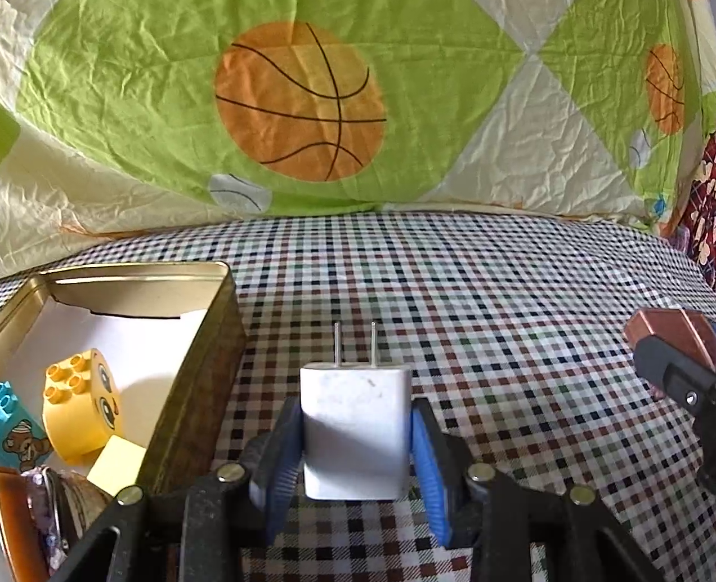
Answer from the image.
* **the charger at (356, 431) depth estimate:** 11 cm
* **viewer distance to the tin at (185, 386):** 12 cm
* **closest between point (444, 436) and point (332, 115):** Point (444, 436)
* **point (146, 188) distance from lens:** 30 cm
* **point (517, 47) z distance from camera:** 27 cm
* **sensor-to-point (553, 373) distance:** 19 cm
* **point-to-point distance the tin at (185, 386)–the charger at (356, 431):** 7 cm
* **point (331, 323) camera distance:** 23 cm
